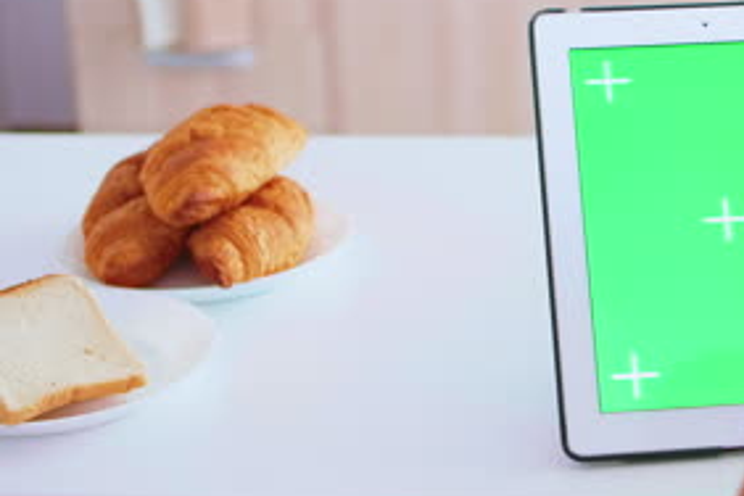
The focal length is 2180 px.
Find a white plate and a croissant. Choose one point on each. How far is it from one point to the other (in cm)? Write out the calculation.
White plate: pixel (209, 291), depth ≈ 127.0 cm
Croissant: pixel (217, 162), depth ≈ 132.6 cm
Offset across the image ≈ 7.7 cm
Depth offset = 132.6 − 127.0 = 5.6 cm
Distance = √(offset across the image² + depth offset²) = √(7.7² + 5.6²) = 9.5 cm
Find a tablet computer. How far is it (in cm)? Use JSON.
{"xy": [674, 215], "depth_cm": 114.1}
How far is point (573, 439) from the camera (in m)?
1.088
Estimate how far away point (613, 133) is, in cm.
114.6
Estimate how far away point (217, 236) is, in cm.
128.8
